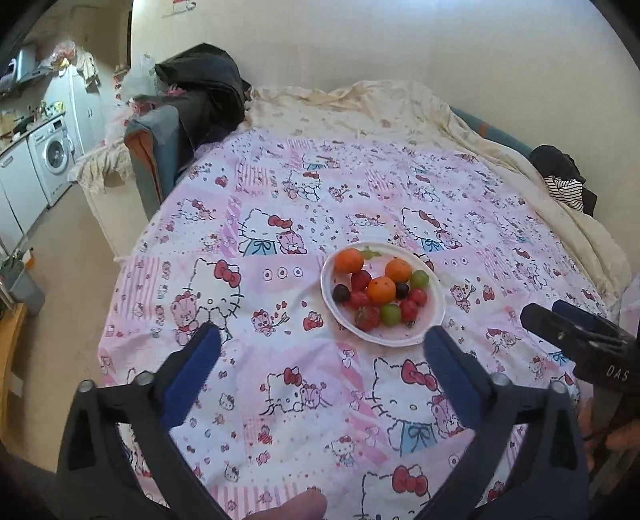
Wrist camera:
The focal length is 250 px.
**Question:** Where in the image do you see a pink sheet, and how far from the camera (in millimetres)? Don't guess: give "missing" if it isn't shown.
**Answer:** column 280, row 224, 441 millimeters

**Question:** Find the distance between pixel column 151, row 189 and the camera. Answer in millimetres. Roughly is fine.
**Answer:** about 426 millimeters

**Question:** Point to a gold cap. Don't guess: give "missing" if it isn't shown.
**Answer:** missing

